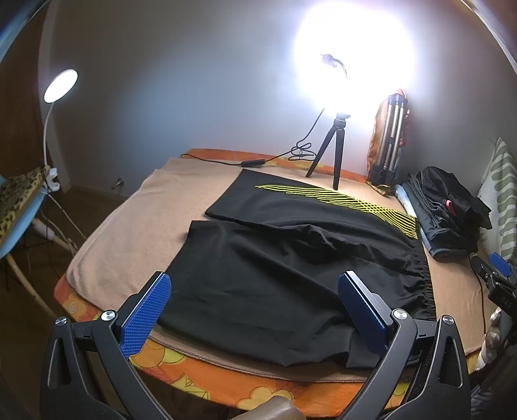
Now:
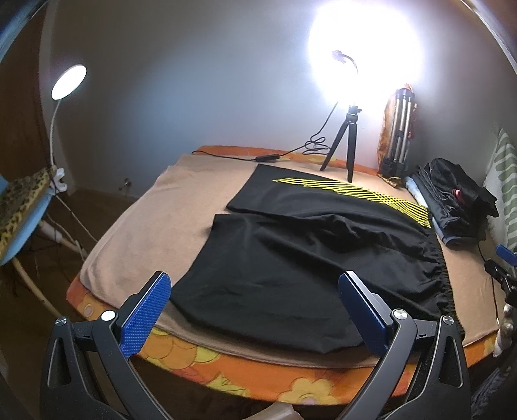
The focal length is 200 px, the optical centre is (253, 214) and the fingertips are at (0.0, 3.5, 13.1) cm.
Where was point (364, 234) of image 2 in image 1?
[341, 245]
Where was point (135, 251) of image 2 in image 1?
[117, 254]
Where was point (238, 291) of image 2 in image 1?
[206, 298]
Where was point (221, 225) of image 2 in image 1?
[197, 231]
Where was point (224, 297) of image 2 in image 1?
[193, 303]
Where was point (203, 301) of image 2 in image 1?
[173, 306]
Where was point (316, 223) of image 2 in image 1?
[291, 233]
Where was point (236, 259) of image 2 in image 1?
[208, 267]
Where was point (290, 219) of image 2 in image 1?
[265, 228]
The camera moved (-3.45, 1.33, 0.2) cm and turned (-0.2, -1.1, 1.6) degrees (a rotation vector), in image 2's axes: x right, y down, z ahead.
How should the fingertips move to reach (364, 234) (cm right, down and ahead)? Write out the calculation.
Same point in image 1: (341, 245)
Lens distortion: too large to triangulate
Estimated depth ≈ 29.5 cm
Right of the camera ≈ 18.6 cm
Down from the camera ≈ 3.3 cm
Offset = (right, down, depth) - fingertips = (18.6, 3.3, 29.5) - (0.0, 3.5, 13.1) = (18.6, -0.2, 16.4) cm
Between the fingers? no
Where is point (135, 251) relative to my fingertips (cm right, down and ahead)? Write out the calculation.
Same point in image 1: (117, 254)
Lens distortion: too large to triangulate
Estimated depth ≈ 28.6 cm
Right of the camera ≈ -19.6 cm
Down from the camera ≈ 6.2 cm
Offset = (right, down, depth) - fingertips = (-19.6, 6.2, 28.6) - (0.0, 3.5, 13.1) = (-19.6, 2.7, 15.5) cm
Between the fingers? no
